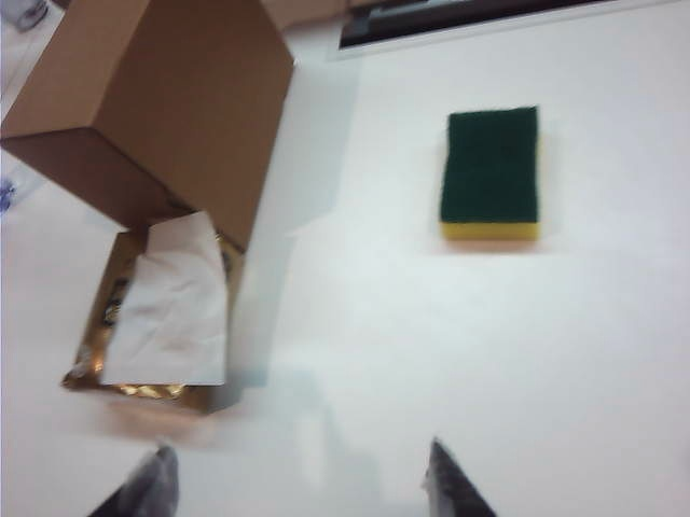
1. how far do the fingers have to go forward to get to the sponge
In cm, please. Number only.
28.5
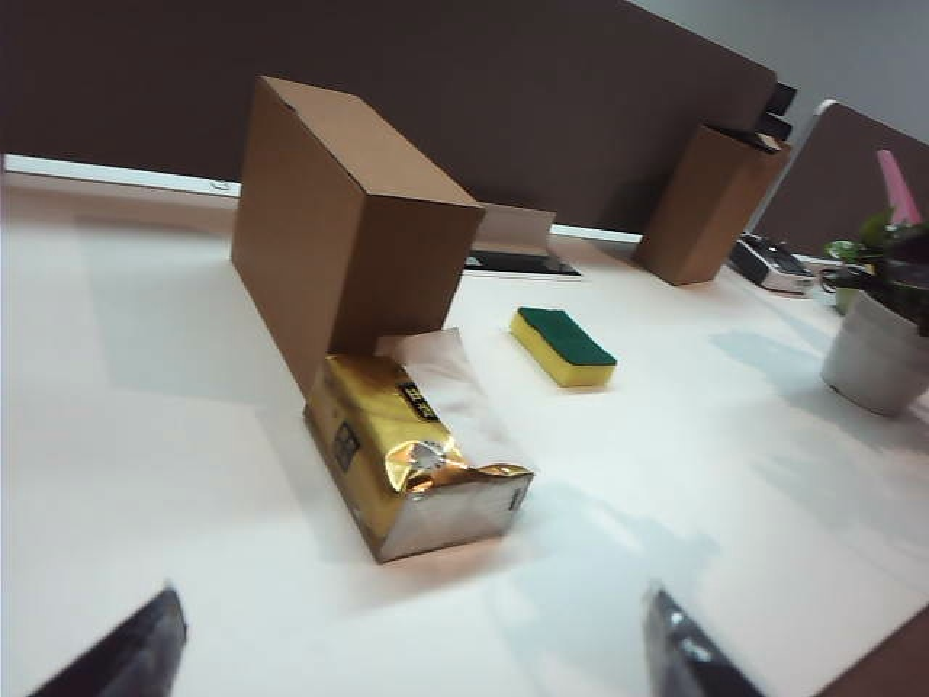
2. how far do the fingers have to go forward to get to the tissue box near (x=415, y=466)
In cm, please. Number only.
23.5
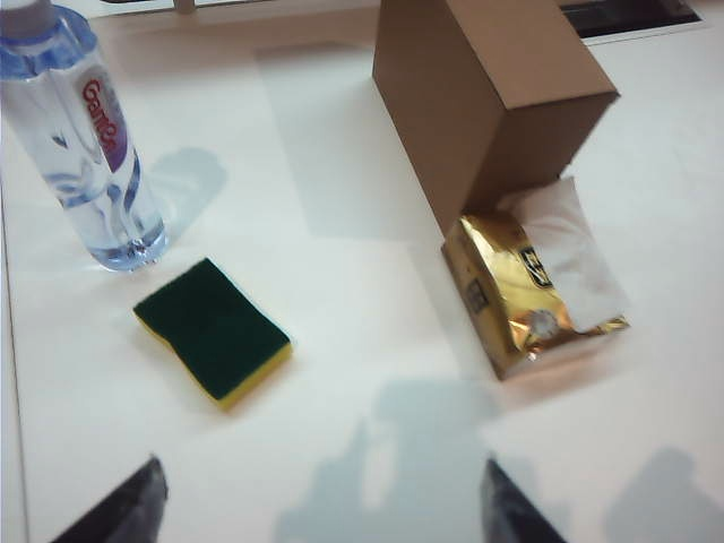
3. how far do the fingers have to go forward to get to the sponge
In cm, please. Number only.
25.6
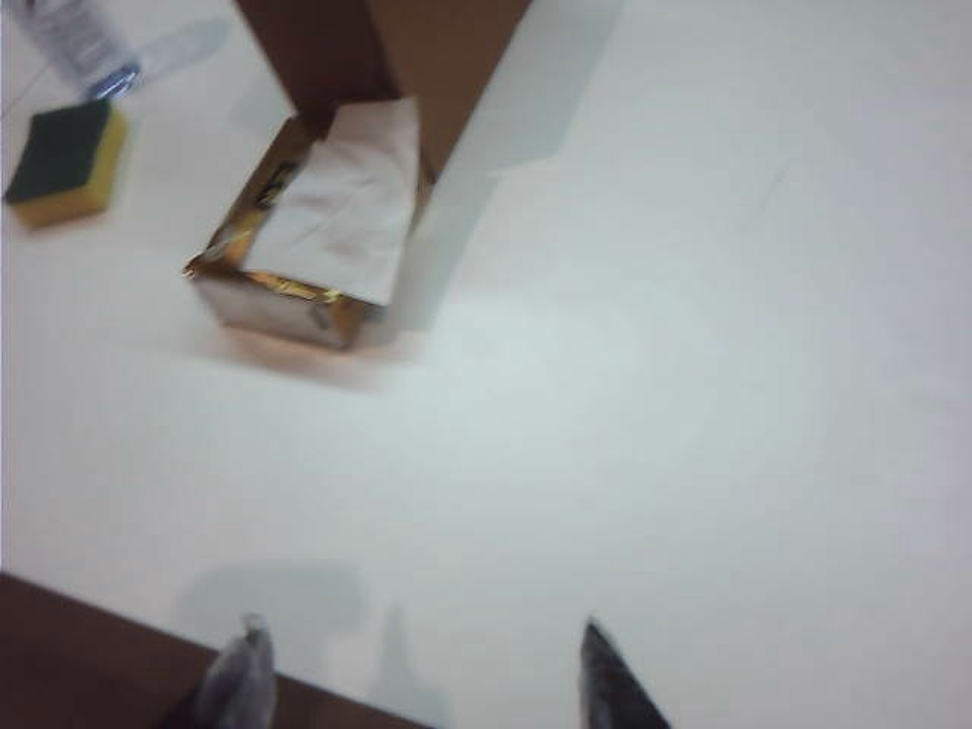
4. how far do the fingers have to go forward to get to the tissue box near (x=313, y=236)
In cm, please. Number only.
32.1
